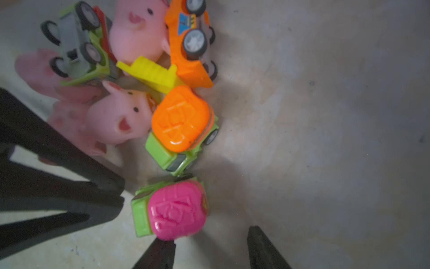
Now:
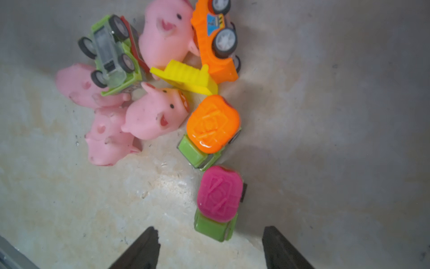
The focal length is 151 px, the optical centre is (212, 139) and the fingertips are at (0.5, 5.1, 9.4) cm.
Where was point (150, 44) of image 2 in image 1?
[119, 36]
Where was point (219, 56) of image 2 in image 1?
[188, 57]
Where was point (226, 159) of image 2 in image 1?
[194, 169]
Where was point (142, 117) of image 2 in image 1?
[102, 118]
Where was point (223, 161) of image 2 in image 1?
[191, 171]
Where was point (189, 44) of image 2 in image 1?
[162, 43]
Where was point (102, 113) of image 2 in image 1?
[62, 106]
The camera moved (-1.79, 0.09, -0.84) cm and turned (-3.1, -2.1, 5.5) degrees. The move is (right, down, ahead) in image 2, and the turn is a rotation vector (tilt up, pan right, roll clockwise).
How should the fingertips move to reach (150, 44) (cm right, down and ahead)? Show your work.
Same point in image 1: (119, 36)
Lens distortion: small
Corrected for the turn = (119, 36) rotated by (3.1, 2.1, -5.5) degrees = (113, 36)
Shift in x = 113 - 150 = -37 px
Pixels from centre = 113 - 212 = -99 px
Depth = (focal length · move right - pixels from centre · move ahead) / shift = (151 · (-1.79) - (-99) · (-0.84)) / (-37) = (-270.29 - 83.16) / (-37) = -353.45 / (-37) = 9.6 cm
Right of the camera ≈ -3.9 cm
Down from the camera ≈ -5.7 cm
Offset = (right, down, depth) - fingertips = (-3.9, -5.7, 9.6) - (0.5, 5.1, 9.4) = (-4.4, -10.8, 0.2) cm
Between the fingers? no
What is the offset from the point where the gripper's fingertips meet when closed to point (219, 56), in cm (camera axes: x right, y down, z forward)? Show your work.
Same point in image 1: (188, 57)
Lens distortion: small
Corrected for the turn = (188, 57) rotated by (3.1, 2.1, -5.5) degrees = (185, 49)
Shift in x = 185 - 219 = -34 px
Pixels from centre = 185 - 212 = -27 px
Depth = (focal length · move right - pixels from centre · move ahead) / shift = (151 · (-1.79) - (-27) · (-0.84)) / (-34) = (-270.29 - 22.68) / (-34) = -292.97 / (-34) = 8.6 cm
Right of the camera ≈ 0.4 cm
Down from the camera ≈ -4.5 cm
Offset = (right, down, depth) - fingertips = (0.4, -4.5, 8.6) - (0.5, 5.1, 9.4) = (-0.1, -9.6, -0.8) cm
Between the fingers? no
